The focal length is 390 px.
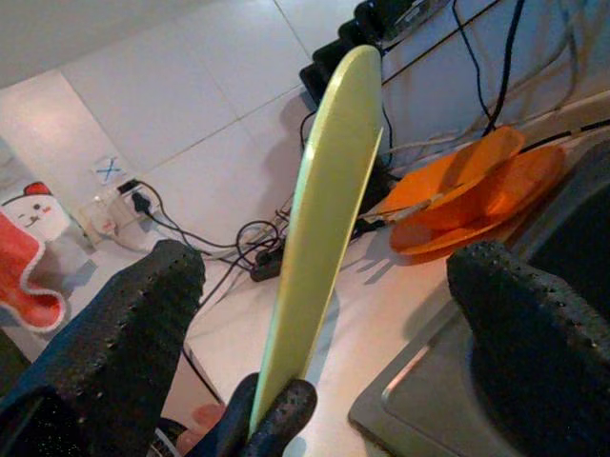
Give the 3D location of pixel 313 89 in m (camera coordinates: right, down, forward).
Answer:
(0.019, -0.318, 0.912)

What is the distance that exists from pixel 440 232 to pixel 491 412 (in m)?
0.257

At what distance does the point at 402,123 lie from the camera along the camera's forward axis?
72.1cm

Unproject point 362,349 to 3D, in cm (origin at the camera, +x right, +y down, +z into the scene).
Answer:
(5.4, 11.9, 35.8)

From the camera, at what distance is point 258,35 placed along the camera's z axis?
3.154 feet

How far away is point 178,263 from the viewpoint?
8.6 centimetres

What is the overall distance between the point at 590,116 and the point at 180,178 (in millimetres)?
741

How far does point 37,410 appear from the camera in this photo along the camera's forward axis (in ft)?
0.178

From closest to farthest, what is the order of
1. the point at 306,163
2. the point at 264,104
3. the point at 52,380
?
the point at 52,380 < the point at 306,163 < the point at 264,104

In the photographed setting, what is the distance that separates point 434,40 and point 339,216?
0.514m

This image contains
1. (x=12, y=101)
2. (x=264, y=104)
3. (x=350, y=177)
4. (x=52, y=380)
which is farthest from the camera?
(x=264, y=104)

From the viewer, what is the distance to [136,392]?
0.222ft

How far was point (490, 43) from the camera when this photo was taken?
504 millimetres

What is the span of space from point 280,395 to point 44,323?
710mm

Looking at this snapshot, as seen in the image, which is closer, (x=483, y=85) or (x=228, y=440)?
(x=228, y=440)

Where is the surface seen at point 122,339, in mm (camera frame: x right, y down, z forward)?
(-31, 20, 65)

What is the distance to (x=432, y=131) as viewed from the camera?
2.211 feet

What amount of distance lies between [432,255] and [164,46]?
777 millimetres

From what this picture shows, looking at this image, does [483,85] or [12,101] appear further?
[12,101]

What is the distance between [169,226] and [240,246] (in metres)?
0.165

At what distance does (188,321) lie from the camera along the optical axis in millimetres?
90

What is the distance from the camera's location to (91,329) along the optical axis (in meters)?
0.065
